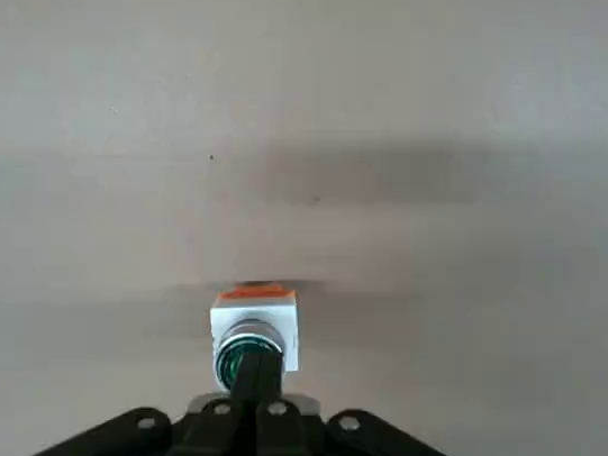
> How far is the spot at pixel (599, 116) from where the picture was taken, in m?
Around 0.22 m.
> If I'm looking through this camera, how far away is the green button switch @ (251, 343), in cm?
Close to 17 cm.
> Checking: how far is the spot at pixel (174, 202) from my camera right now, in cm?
Close to 22 cm.
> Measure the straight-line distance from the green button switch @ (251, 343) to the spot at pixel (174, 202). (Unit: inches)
Straight line: 4 in.
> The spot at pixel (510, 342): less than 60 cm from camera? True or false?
True.
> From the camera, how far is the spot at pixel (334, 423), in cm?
11 cm from the camera.
